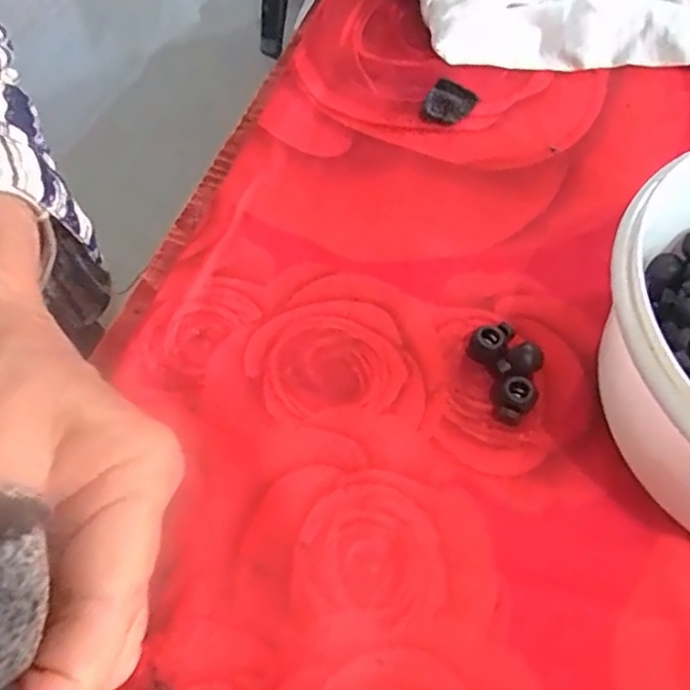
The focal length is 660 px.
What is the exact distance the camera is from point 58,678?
160mm

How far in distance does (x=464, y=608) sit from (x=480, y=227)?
17.0cm

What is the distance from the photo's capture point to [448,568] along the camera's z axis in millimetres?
230

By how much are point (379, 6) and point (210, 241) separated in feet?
0.658

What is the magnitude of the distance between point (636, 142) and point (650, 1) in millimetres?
92

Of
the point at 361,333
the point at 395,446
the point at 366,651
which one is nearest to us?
the point at 366,651

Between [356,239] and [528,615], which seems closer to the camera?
[528,615]

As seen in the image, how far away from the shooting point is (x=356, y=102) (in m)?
0.353

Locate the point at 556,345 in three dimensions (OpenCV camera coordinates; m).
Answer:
(0.093, 0.000, 0.274)

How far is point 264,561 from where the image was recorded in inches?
9.08

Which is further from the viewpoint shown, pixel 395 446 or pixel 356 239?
pixel 356 239

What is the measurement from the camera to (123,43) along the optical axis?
215.6 centimetres

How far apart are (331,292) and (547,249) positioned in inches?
4.16

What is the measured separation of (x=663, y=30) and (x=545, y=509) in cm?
28.8

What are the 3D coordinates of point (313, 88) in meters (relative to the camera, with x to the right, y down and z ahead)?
(-0.014, -0.140, 0.358)

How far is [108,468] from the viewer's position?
186 mm

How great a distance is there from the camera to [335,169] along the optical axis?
33.1cm

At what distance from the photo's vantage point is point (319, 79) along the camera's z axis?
0.362 metres

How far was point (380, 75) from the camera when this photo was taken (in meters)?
0.363

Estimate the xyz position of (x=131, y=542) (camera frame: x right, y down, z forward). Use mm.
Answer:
(-54, 51, 180)

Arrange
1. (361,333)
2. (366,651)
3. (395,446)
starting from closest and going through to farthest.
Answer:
(366,651) → (395,446) → (361,333)

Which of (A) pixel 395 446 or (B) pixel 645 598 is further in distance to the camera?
(A) pixel 395 446
